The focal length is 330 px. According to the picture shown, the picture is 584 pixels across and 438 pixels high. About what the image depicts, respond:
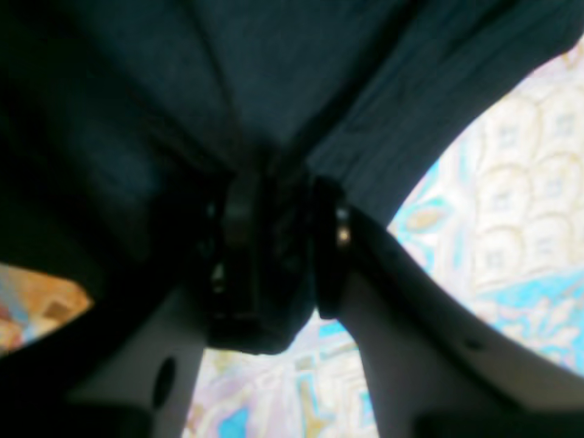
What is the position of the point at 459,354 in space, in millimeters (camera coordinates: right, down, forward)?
(27, 22, 54)

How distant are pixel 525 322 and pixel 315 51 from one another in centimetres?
17.2

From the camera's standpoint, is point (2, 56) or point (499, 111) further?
point (499, 111)

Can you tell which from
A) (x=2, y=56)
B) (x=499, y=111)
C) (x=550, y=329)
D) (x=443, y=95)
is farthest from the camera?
(x=550, y=329)

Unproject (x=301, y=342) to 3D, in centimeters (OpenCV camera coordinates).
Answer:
(0.4, 5.3, 14.3)

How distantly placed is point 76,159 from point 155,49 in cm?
4.0

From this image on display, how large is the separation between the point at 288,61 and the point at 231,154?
3.4 cm

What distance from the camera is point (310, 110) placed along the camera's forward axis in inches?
4.33

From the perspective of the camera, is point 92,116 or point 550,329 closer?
point 92,116

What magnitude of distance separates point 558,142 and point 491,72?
0.195 feet

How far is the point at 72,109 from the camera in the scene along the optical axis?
3.72 inches

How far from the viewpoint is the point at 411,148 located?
12.0 cm

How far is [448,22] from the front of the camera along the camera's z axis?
112 mm

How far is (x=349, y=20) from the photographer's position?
10.6 centimetres

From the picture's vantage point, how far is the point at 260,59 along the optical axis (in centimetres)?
10.4

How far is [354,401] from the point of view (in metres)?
0.16

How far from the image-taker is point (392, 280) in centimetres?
7.1

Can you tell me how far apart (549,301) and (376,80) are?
15.4 cm

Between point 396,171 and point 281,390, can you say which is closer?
point 396,171

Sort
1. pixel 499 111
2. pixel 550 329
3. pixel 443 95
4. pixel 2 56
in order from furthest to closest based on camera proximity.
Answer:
1. pixel 550 329
2. pixel 499 111
3. pixel 443 95
4. pixel 2 56

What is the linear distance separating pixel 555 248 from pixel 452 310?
14.5 centimetres

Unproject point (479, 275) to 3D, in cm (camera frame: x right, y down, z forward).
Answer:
(8.9, 2.7, 16.0)

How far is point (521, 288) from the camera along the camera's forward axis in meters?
0.17
